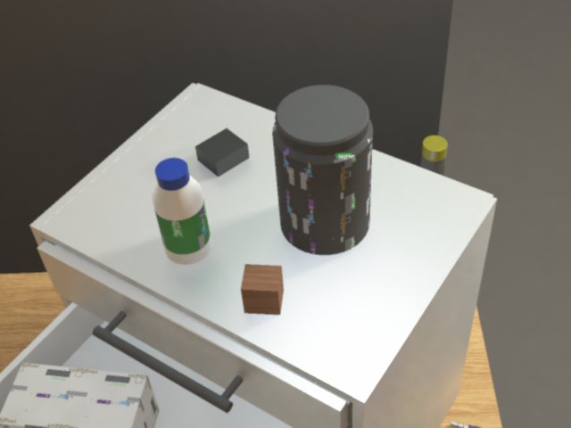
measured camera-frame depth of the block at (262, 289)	70 cm.
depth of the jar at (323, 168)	68 cm.
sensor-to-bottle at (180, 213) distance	72 cm.
